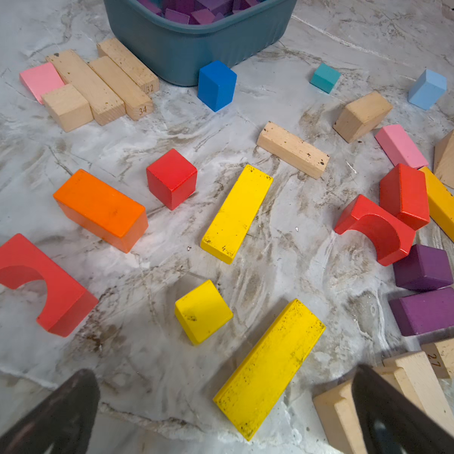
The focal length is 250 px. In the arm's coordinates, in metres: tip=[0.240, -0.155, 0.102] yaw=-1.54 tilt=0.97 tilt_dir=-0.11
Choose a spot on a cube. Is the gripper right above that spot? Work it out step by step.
Cube: pixel (423, 267)
Going straight down, the gripper lands at: (201, 379)
Gap right in the picture ≈ 0.175 m
Gap up in the picture ≈ 0.074 m
Picture right, in the arm's axes = (cos(yaw), sin(yaw)) = (cos(-1.54), sin(-1.54)) = (0.031, -1.000)
Picture up, in the arm's axes = (-sin(yaw), cos(yaw)) = (1.000, 0.031)
Move = gap right × picture right + gap up × picture up = 0.175 × (0.031, -1.000) + 0.074 × (1.000, 0.031) = (0.079, -0.173) m
Goal = tip + move = (0.240, -0.155) + (0.079, -0.173) = (0.319, -0.328) m
Length of the move = √(0.079² + (-0.173)²) = 0.190 m
Lined up (within 0.02 m)? 0.190 ≥ 0.02, so no
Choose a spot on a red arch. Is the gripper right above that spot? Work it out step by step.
Red arch: pixel (373, 232)
Going straight down, the gripper lands at: (201, 379)
Gap right in the picture ≈ 0.155 m
Gap up in the picture ≈ 0.111 m
Picture right, in the arm's axes = (cos(yaw), sin(yaw)) = (cos(-1.54), sin(-1.54)) = (0.031, -1.000)
Picture up, in the arm's axes = (-sin(yaw), cos(yaw)) = (1.000, 0.031)
Move = gap right × picture right + gap up × picture up = 0.155 × (0.031, -1.000) + 0.111 × (1.000, 0.031) = (0.116, -0.152) m
Goal = tip + move = (0.240, -0.155) + (0.116, -0.152) = (0.356, -0.307) m
Length of the move = √(0.116² + (-0.152)²) = 0.191 m
Lined up (within 0.02 m)? 0.191 ≥ 0.02, so no
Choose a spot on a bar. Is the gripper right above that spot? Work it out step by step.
Bar: pixel (428, 311)
Going straight down, the gripper lands at: (201, 379)
Gap right in the picture ≈ 0.183 m
Gap up in the picture ≈ 0.044 m
Picture right, in the arm's axes = (cos(yaw), sin(yaw)) = (cos(-1.54), sin(-1.54)) = (0.031, -1.000)
Picture up, in the arm's axes = (-sin(yaw), cos(yaw)) = (1.000, 0.031)
Move = gap right × picture right + gap up × picture up = 0.183 × (0.031, -1.000) + 0.044 × (1.000, 0.031) = (0.050, -0.182) m
Goal = tip + move = (0.240, -0.155) + (0.050, -0.182) = (0.290, -0.337) m
Length of the move = √(0.050² + (-0.182)²) = 0.189 m
Lined up (within 0.02 m)? 0.189 ≥ 0.02, so no
